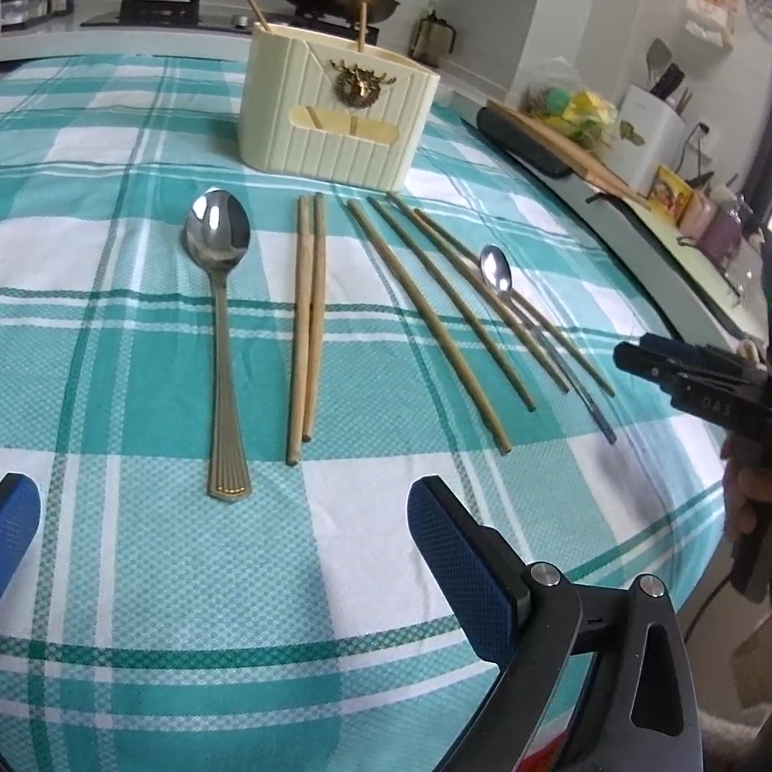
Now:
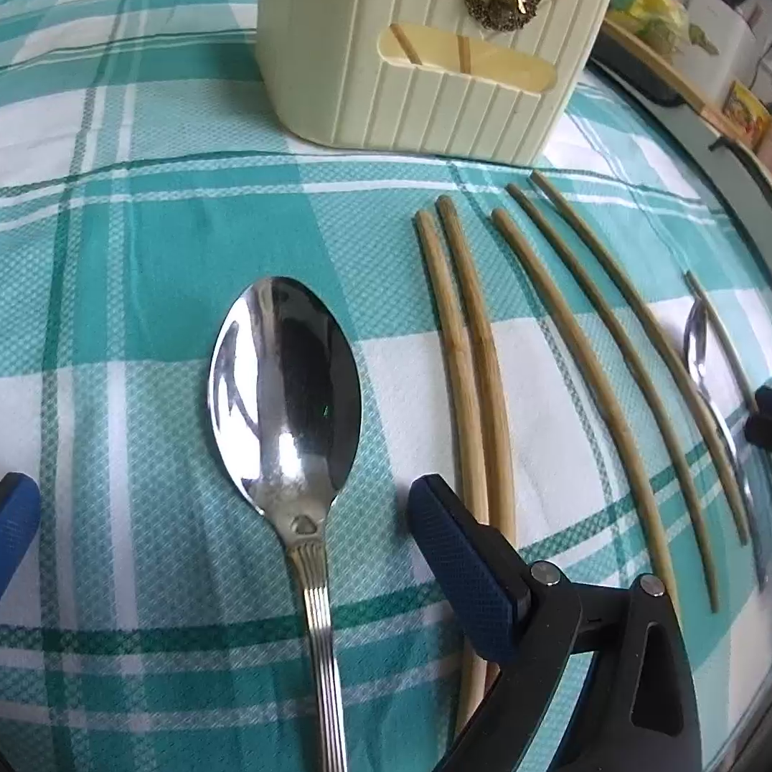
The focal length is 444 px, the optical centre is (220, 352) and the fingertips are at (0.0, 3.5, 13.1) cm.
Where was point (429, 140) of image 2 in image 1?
[320, 170]
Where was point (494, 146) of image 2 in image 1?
[363, 176]
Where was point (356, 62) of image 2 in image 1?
[279, 125]
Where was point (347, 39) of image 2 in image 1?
[274, 112]
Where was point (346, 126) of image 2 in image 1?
[273, 160]
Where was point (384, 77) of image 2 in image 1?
[293, 133]
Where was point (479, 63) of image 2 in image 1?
[358, 129]
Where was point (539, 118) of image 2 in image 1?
[390, 159]
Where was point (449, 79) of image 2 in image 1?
[329, 136]
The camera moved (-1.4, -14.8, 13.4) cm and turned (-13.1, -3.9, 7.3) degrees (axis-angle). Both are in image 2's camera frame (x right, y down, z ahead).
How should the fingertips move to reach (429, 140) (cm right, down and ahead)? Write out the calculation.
In image 1: (320, 170)
Lens distortion: noticeable, but triangulation still works here
With the camera's turn undone = (320, 170) rotated by (13.1, 3.9, -7.3) degrees = (334, 16)
Shift in y = 16 - 140 = -124 px
Pixels from centre = 16 - 352 = -336 px
Depth = (focal length · move down - pixels from centre · move ahead) / shift = (444 · (-14.8) - (-336) · 13.4) / (-124) = (-6571.2 - (-4502.4)) / (-124) = -2068.8 / (-124) = 16.7 cm
Right of the camera ≈ 9.4 cm
Down from the camera ≈ -9.5 cm
Offset = (right, down, depth) - fingertips = (9.4, -9.5, 16.7) - (0.0, 3.5, 13.1) = (9.4, -13.0, 3.6) cm
Would the fingertips close on that exact spot? no
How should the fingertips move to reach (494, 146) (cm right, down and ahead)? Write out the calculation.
In image 1: (363, 176)
Lens distortion: too large to triangulate
Depth by eye ≈ 17.6 cm
Right of the camera ≈ 13.9 cm
Down from the camera ≈ -10.4 cm
Offset = (right, down, depth) - fingertips = (13.9, -10.4, 17.6) - (0.0, 3.5, 13.1) = (13.9, -13.9, 4.5) cm
Would the fingertips close on that exact spot? no
